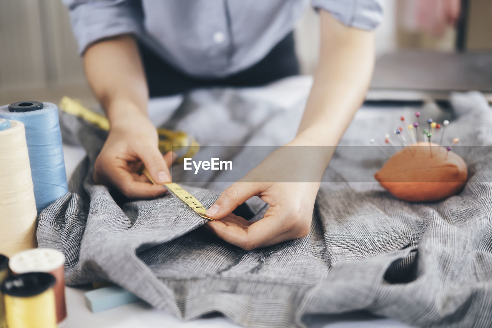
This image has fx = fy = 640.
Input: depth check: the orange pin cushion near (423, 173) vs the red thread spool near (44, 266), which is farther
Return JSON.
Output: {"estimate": "orange pin cushion"}
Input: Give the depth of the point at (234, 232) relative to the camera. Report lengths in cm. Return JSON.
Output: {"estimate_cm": 61.7}
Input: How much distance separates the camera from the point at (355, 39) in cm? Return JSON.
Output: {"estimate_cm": 85.1}
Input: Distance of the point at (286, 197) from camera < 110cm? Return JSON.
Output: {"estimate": true}
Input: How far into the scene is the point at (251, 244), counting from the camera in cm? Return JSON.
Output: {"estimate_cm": 61.4}
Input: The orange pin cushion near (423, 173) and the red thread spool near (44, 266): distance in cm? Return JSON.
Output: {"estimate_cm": 40.6}
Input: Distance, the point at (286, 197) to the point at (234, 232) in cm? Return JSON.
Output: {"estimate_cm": 6.4}
